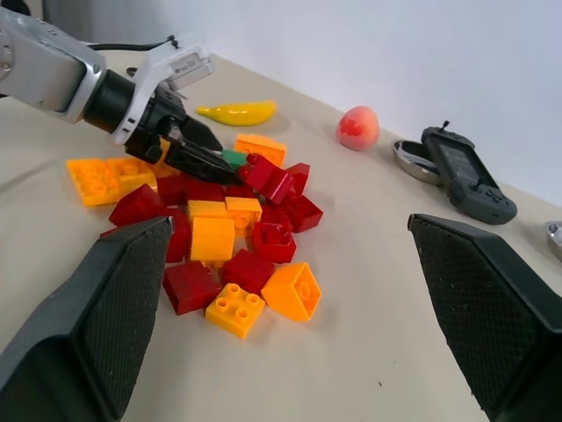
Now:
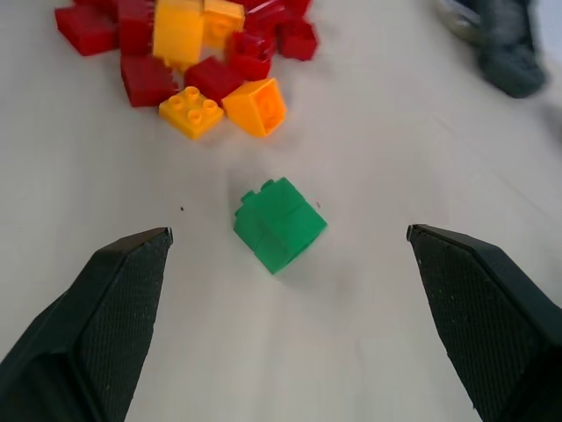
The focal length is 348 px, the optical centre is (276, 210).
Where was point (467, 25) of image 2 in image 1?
[427, 171]
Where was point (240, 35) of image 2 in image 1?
[260, 225]
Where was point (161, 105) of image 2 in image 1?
[208, 308]
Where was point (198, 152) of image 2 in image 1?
[248, 351]
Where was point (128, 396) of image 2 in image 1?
on the gripper
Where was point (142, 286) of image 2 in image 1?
on the gripper
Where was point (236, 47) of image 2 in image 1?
[260, 236]
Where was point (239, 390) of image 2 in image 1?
out of view
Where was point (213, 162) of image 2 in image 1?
[266, 358]
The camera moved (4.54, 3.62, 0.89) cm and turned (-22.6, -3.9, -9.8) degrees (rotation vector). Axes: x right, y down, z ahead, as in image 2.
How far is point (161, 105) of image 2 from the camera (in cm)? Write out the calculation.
Same point in image 1: (208, 308)
Lens distortion: small
Corrected for the turn = (208, 308) rotated by (22.6, 3.9, 9.8) degrees = (230, 158)
Disparity in x = 230 - 161 = 69 px
Pixels from centre = 230 - 276 = -46 px
Depth = (focal length * move right - pixels from centre * move ahead) / disparity = (348 * 4.54 - (-46) * 0.89) / 69 = (1579.92 - (-40.94)) / 69 = 1620.86 / 69 = 23.5 cm
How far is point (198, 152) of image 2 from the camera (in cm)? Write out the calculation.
Same point in image 1: (248, 351)
Lens distortion: small
Corrected for the turn = (248, 351) rotated by (22.6, 3.9, 9.8) degrees = (263, 203)
Disparity in x = 263 - 198 = 65 px
Pixels from centre = 263 - 276 = -13 px
Depth = (focal length * move right - pixels from centre * move ahead) / disparity = (348 * 4.54 - (-13) * 0.89) / 65 = (1579.92 - (-11.57)) / 65 = 1591.49 / 65 = 24.5 cm
